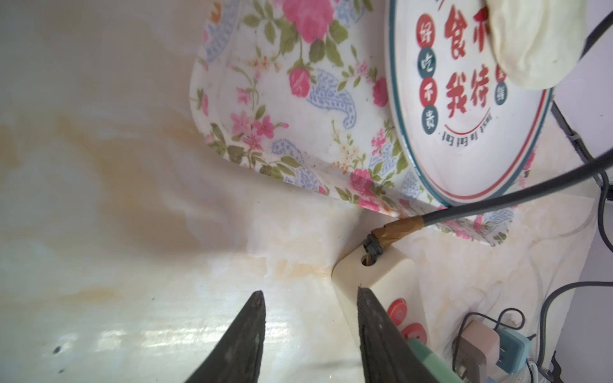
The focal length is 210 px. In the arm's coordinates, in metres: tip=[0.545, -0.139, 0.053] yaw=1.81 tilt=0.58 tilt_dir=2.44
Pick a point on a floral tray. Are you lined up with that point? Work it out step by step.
Floral tray: pixel (288, 86)
Going straight down, the gripper lands at: (281, 269)
Offset right in the picture ~ 0.002 m
Offset up in the picture ~ 0.093 m
Picture right, in the arm's axes = (cos(yaw), sin(yaw)) = (cos(1.81), sin(1.81)) = (-0.237, 0.972)
Picture up, in the arm's axes = (-sin(yaw), cos(yaw)) = (-0.972, -0.237)
Move = offset right * picture right + offset up * picture up = 0.002 * (-0.237, 0.972) + 0.093 * (-0.972, -0.237) = (-0.091, -0.020) m
New position = tip + move = (0.545, -0.139) + (-0.091, -0.020) = (0.454, -0.159) m
Length of the move = sqrt((-0.091)**2 + (-0.020)**2) = 0.093 m
Lined up (within 0.02 m)? 0.093 >= 0.02, so no
